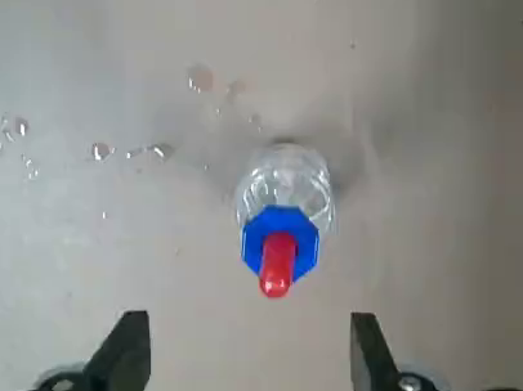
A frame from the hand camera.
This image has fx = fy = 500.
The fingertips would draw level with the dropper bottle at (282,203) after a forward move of 9.1 cm.
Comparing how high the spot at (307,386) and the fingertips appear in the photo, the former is lower.
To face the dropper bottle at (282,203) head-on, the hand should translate 1.0 cm to the right and 2.0 cm up.
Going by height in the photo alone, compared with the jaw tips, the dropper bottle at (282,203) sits higher.
